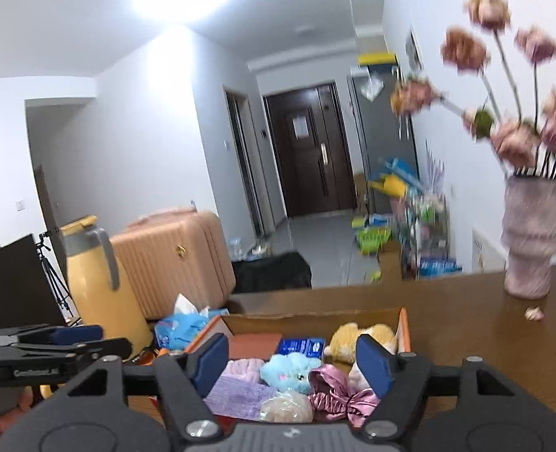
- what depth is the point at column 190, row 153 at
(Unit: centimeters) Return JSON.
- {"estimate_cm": 282.0}
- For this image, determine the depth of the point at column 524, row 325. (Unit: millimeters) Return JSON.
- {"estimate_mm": 375}
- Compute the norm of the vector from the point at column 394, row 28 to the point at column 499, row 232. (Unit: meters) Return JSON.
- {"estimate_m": 2.250}
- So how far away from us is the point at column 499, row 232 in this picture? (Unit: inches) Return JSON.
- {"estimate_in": 39.9}
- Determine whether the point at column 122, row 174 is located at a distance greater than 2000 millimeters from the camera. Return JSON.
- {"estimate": true}
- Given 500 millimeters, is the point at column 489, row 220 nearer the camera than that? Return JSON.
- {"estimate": false}
